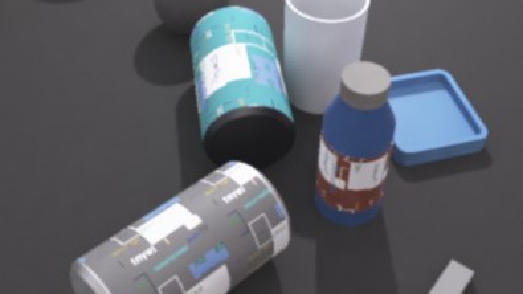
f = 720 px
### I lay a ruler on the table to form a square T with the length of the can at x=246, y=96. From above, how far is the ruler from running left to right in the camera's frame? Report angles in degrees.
around 9 deg

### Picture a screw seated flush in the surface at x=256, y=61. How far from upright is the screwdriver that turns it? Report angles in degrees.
around 20 deg

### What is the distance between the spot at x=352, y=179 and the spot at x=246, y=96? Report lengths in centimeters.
around 9.3 cm

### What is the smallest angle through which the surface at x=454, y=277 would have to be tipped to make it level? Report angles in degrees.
around 0 deg

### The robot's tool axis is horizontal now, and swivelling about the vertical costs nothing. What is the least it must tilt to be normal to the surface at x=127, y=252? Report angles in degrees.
around 84 deg

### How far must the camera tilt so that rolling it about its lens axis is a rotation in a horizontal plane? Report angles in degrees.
around 43 deg

